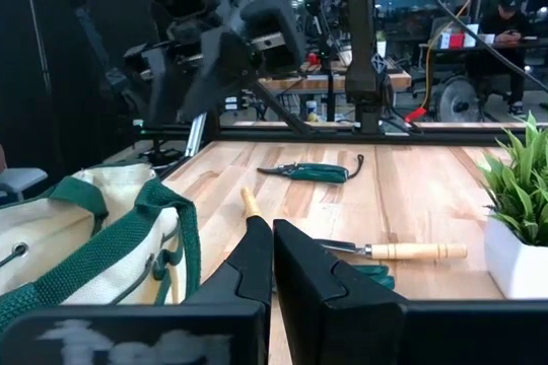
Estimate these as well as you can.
how far r the fingers from the plant pot at (530, 270)
A) 102 mm B) 275 mm C) 62 mm D) 168 mm

B

How far must the end effector move forward until its tips are level with the handle at (395, 251)?
A) 332 mm B) 130 mm C) 208 mm

C

If I wanted my jaws lined up with the handle at (395, 251), how far would I slide sideways?
A) left 150 mm B) right 150 mm

B

